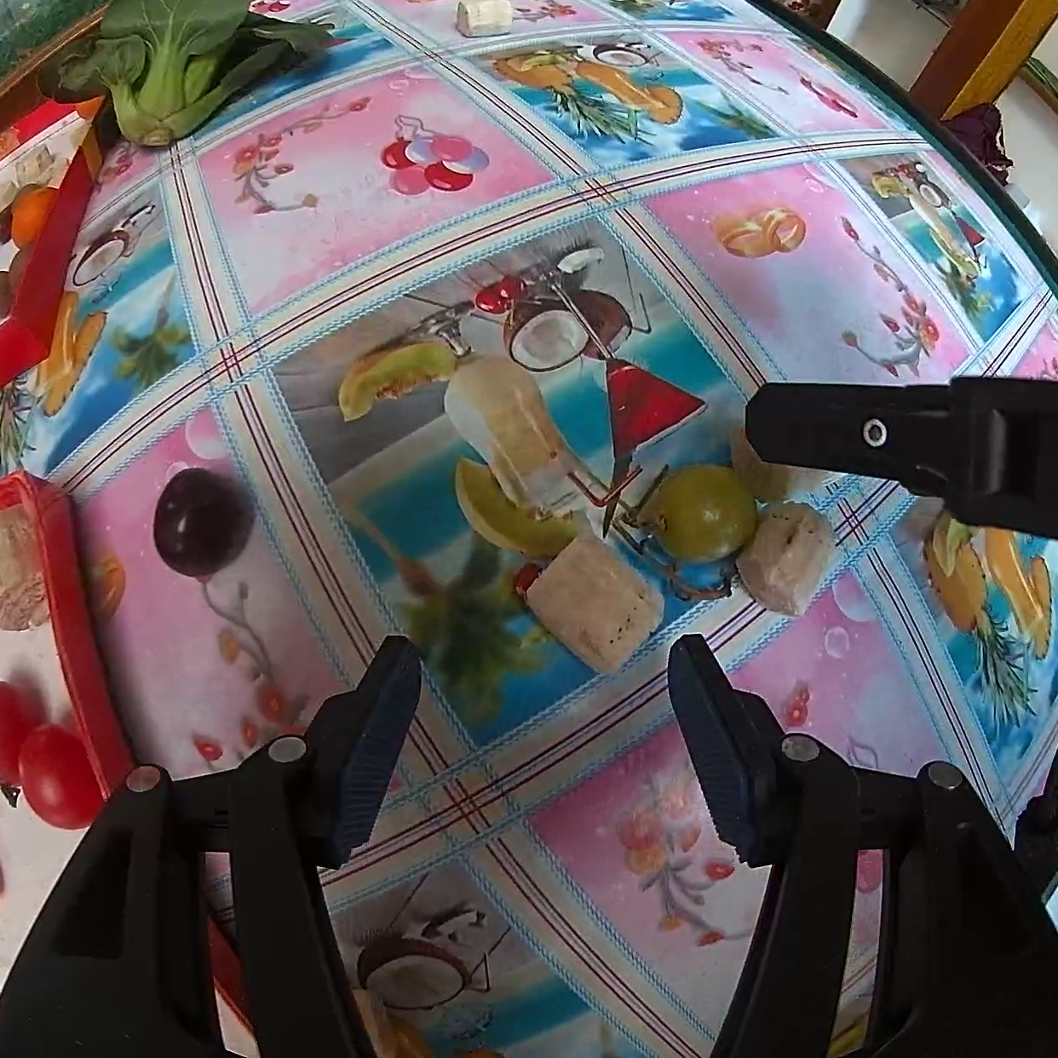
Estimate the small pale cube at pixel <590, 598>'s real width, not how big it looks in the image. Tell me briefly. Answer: Probably around 2.7 cm.
